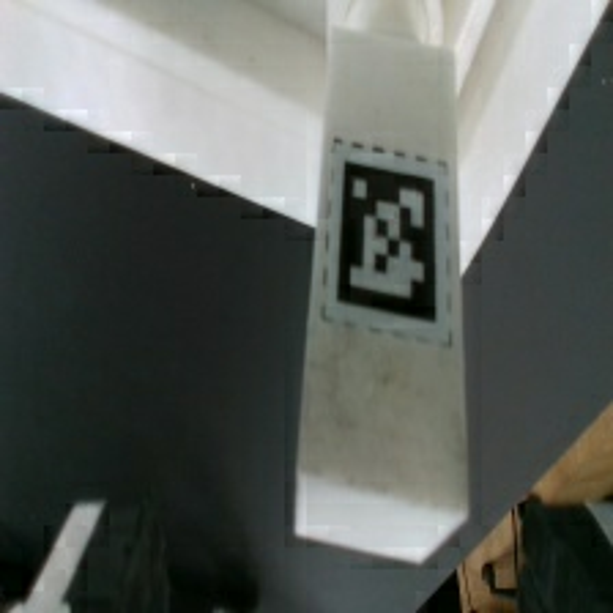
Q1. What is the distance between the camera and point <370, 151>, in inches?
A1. 3.9

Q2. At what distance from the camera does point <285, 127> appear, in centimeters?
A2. 14.0

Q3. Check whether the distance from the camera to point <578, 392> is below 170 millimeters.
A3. nope

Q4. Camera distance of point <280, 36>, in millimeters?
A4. 145

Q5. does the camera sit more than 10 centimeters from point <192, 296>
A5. yep

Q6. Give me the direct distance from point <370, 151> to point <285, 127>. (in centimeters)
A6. 4.9

